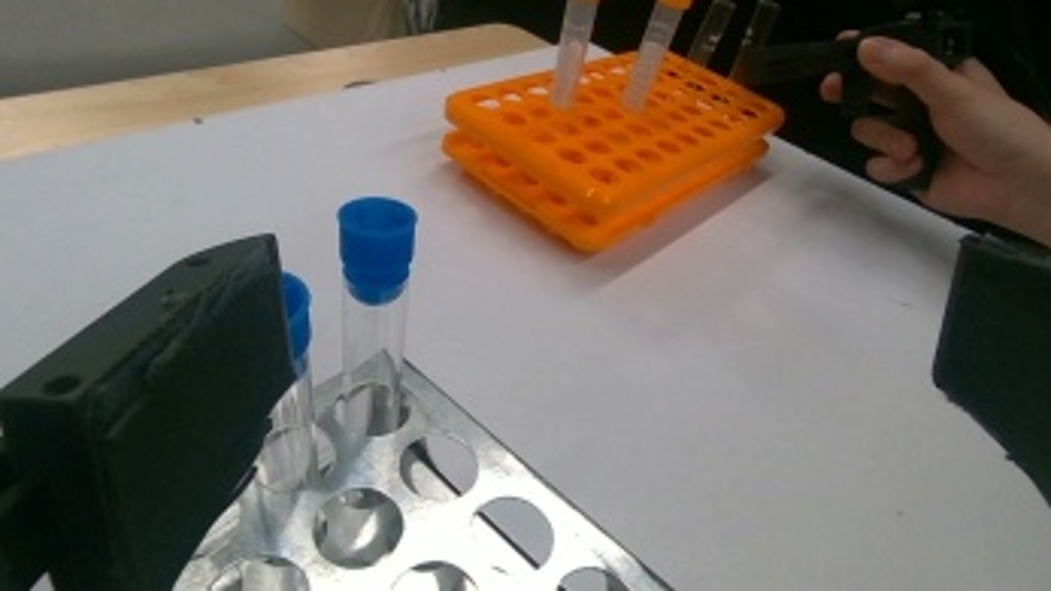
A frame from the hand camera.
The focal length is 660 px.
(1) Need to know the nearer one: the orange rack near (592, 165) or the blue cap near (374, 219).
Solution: blue cap
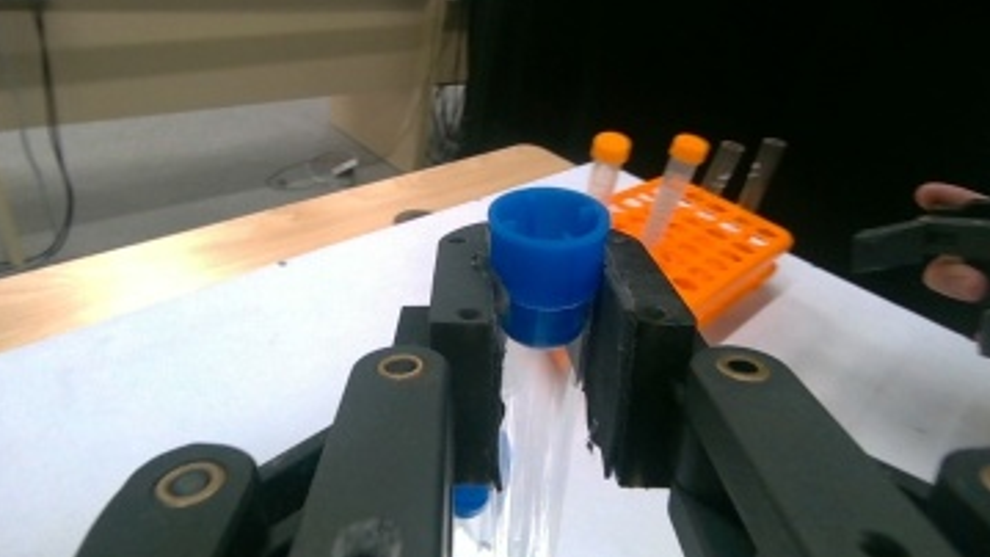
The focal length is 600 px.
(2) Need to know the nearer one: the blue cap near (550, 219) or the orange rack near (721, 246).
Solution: blue cap
